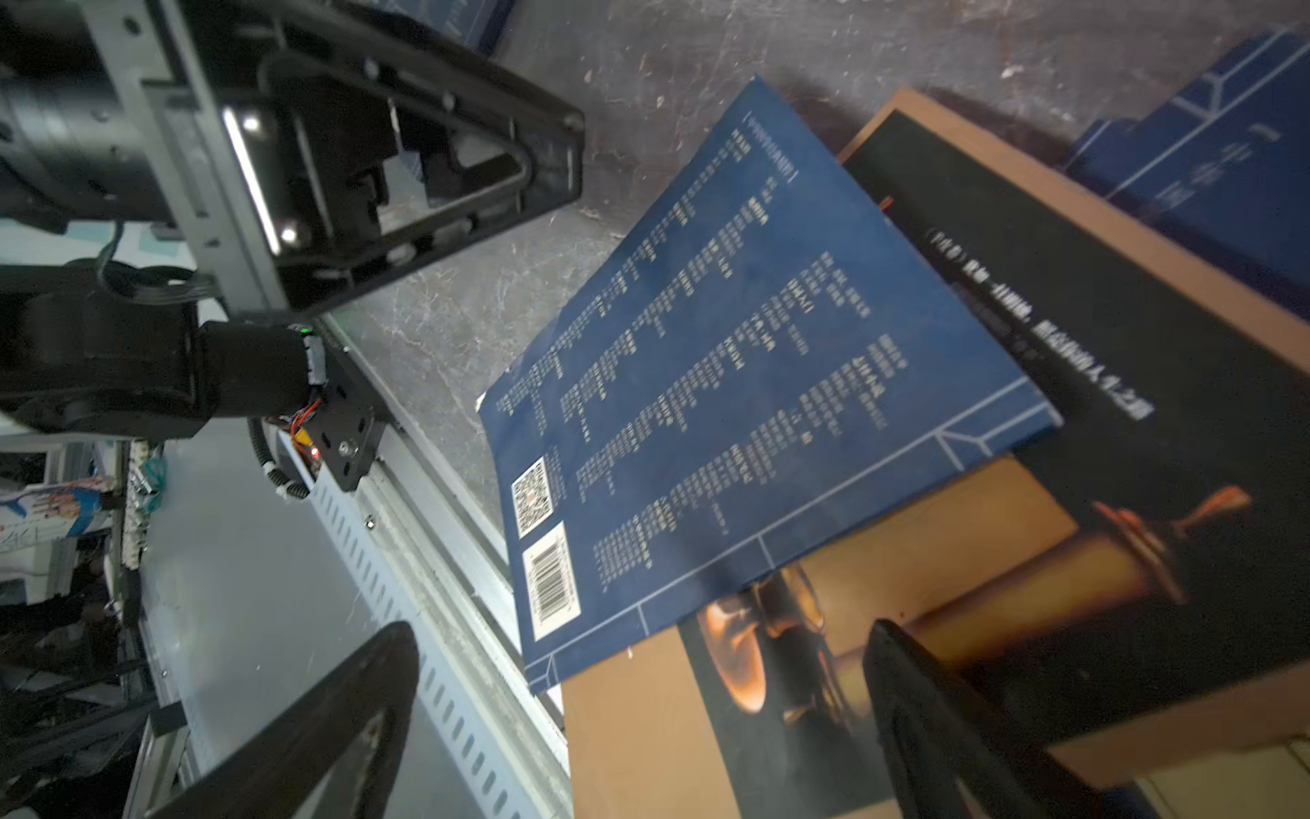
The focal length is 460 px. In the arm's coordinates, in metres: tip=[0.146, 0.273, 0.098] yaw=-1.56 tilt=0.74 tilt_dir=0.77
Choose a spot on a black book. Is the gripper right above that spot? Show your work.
Black book: at (1148, 411)
Where the gripper would land: (721, 598)
Gap right in the picture ≈ 0.085 m
Gap up in the picture ≈ 0.048 m
Picture right, in the arm's axes = (cos(yaw), sin(yaw)) = (cos(-1.56), sin(-1.56)) = (0.011, -1.000)
Picture up, in the arm's axes = (-sin(yaw), cos(yaw)) = (1.000, 0.011)
Move = gap right × picture right + gap up × picture up = 0.085 × (0.011, -1.000) + 0.048 × (1.000, 0.011) = (0.049, -0.084) m
Target = tip + move = (0.146, 0.273) + (0.049, -0.084) = (0.195, 0.189) m
Distance to move = √(0.049² + (-0.084)²) = 0.097 m
Lined up (within 0.02 m)? 0.097 ≥ 0.02, so no
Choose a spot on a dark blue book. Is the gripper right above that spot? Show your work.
Dark blue book: at (744, 355)
Where the gripper would land: (721, 598)
Gap right in the picture ≈ 0.003 m
Gap up in the picture ≈ 0.064 m
Picture right, in the arm's axes = (cos(yaw), sin(yaw)) = (cos(-1.56), sin(-1.56)) = (0.011, -1.000)
Picture up, in the arm's axes = (-sin(yaw), cos(yaw)) = (1.000, 0.011)
Move = gap right × picture right + gap up × picture up = 0.003 × (0.011, -1.000) + 0.064 × (1.000, 0.011) = (0.064, -0.002) m
Target = tip + move = (0.146, 0.273) + (0.064, -0.002) = (0.210, 0.271) m
Distance to move = √(0.064² + (-0.002)²) = 0.064 m
Lined up (within 0.02 m)? 0.064 ≥ 0.02, so no
